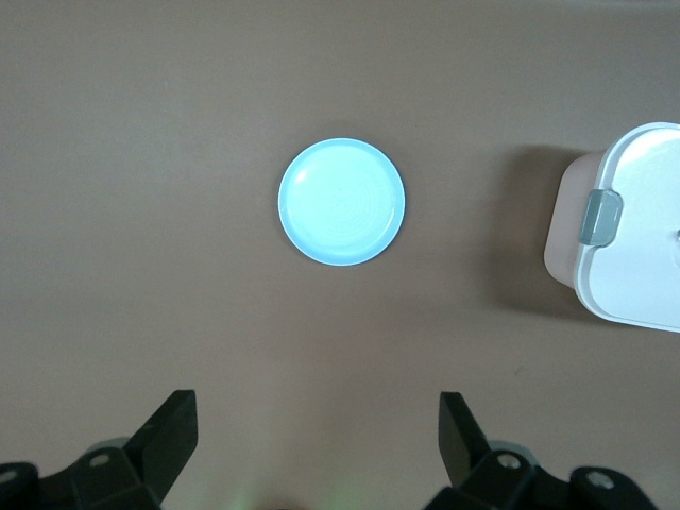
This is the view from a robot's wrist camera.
Compute the depth of the surface at (264, 476) in camera coordinates.

About 69.1 centimetres.

What's the depth to the surface at (442, 309)?

About 65.0 centimetres.

What's the distance from my viewpoint to the surface at (57, 461)?

About 68.1 centimetres.

Tell me the distance from the viewpoint to the surface at (386, 274).

About 64.0 centimetres.

What distance separates the surface at (150, 447) from the camera?

About 11.6 centimetres.

